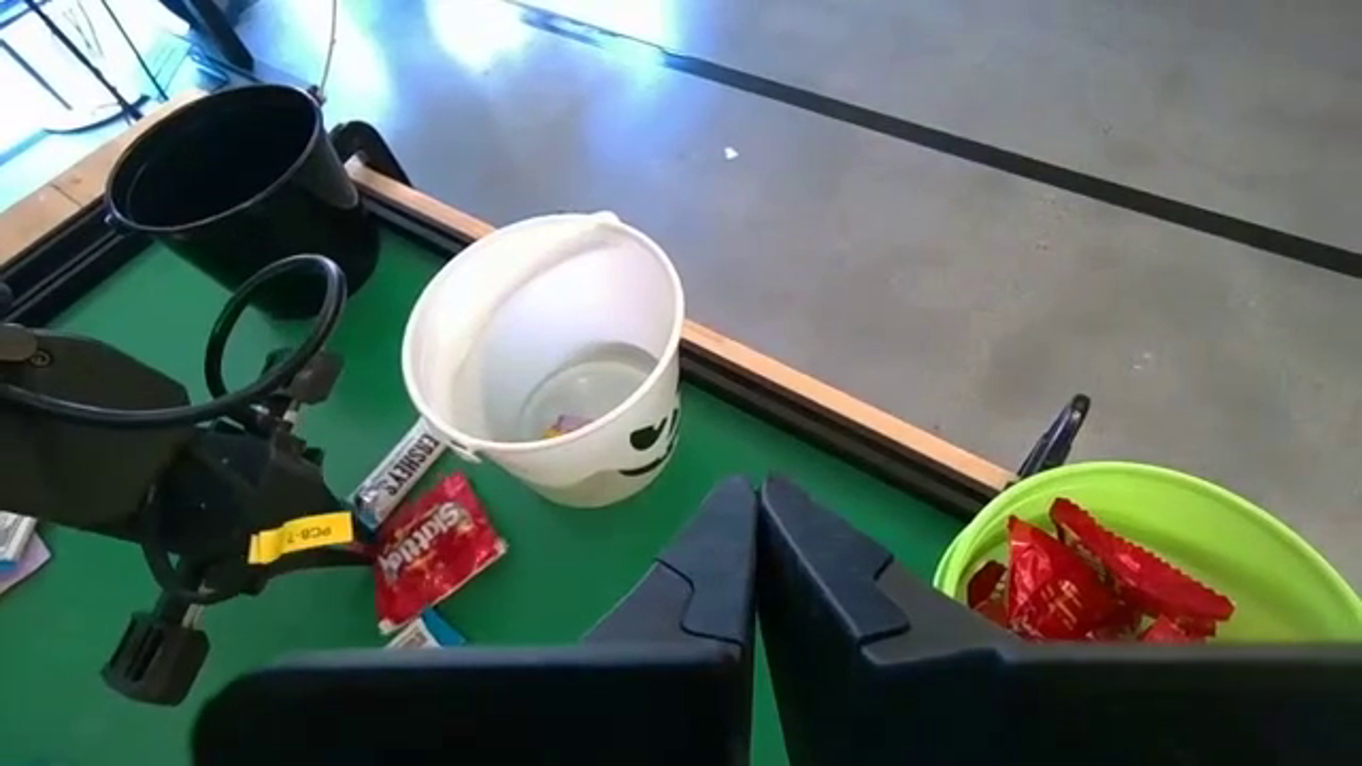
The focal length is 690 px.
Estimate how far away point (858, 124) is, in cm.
189.0
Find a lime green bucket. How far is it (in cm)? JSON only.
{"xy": [1188, 520], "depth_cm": 28.2}
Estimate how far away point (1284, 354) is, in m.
1.38
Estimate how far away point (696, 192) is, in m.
1.83
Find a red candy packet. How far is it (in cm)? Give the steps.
Position in the image: (441, 543)
Edges: (377, 582), (483, 512)
Size in pixels = √((483 - 377)² + (582 - 512)²) = 127 px
Actual size ≈ 7.2 cm
Depth = focal length × actual size / size in pixels = 690 × 7.2 / 127 = 39.1 cm
